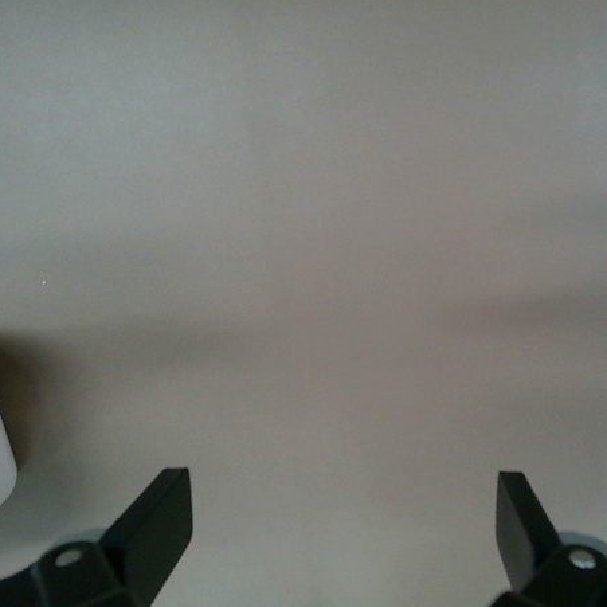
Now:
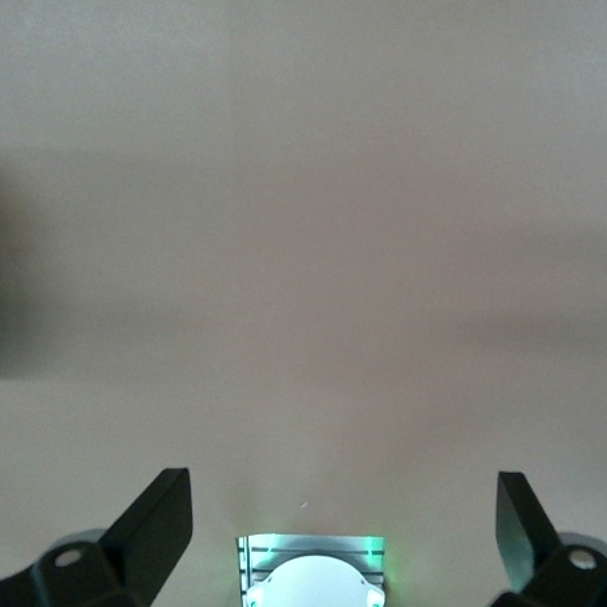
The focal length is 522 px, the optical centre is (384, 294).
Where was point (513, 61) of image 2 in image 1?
[552, 189]
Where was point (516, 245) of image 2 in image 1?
[577, 370]
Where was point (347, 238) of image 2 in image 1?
[396, 381]
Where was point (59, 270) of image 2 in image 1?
[116, 437]
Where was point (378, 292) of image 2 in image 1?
[434, 430]
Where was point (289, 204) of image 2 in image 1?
[334, 355]
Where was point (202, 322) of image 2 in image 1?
[258, 475]
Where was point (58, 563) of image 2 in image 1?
on the gripper
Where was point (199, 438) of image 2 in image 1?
[266, 585]
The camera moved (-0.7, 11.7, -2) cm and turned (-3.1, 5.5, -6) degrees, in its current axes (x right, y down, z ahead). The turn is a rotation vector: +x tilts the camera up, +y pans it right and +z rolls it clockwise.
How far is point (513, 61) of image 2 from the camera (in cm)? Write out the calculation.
Match in image 1: (552, 189)
Lens distortion: small
Without the rotation = (552, 189) rotated by (3.1, -5.5, 6) degrees = (511, 178)
Parallax in y = 178 − 61 = 117 px
Pixels from centre = 178 − 294 = -116 px
Depth = (focal length × move down − pixels from centre × move ahead) / parallax = (522 × 11.7 − (-116) × (-2)) / 117 = (6107.4 − 232) / 117 = 5875.4 / 117 = 50.2 cm
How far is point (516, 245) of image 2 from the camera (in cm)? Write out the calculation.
Match in image 1: (577, 370)
Lens distortion: small
Without the rotation = (577, 370) rotated by (3.1, -5.5, 6) degrees = (514, 356)
Parallax in y = 356 − 245 = 111 px
Pixels from centre = 356 − 294 = 62 px
Depth = (focal length × move down − pixels from centre × move ahead) / parallax = (522 × 11.7 − 62 × (-2)) / 111 = (6107.4 − (-124)) / 111 = 6231.4 / 111 = 56.1 cm
